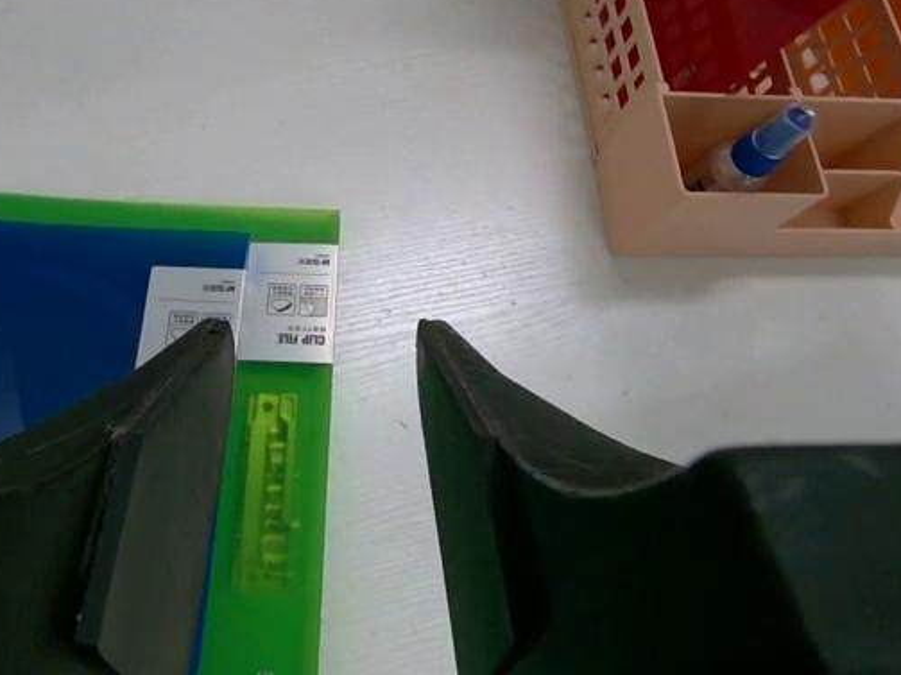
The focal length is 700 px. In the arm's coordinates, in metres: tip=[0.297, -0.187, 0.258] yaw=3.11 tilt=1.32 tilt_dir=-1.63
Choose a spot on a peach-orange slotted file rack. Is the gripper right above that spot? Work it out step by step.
Peach-orange slotted file rack: pixel (840, 199)
Going straight down, the gripper lands at: (299, 478)
Gap right in the image ≈ 0.326 m
Gap up in the image ≈ 0.160 m
Image right, in the arm's axes = (cos(yaw), sin(yaw)) = (cos(3.11), sin(3.11)) = (-1.000, 0.032)
Image up, in the arm's axes = (-sin(yaw), cos(yaw)) = (-0.032, -1.000)
Move = gap right · image right + gap up · image up = 0.326 · (-1.000, 0.032) + 0.160 · (-0.032, -1.000) = (-0.331, -0.150) m
Goal = tip + move = (0.297, -0.187) + (-0.331, -0.150) = (-0.034, -0.337) m
Length of the move = √((-0.331)² + (-0.150)²) = 0.363 m
Lined up (within 0.02 m)? 0.363 ≥ 0.02, so no
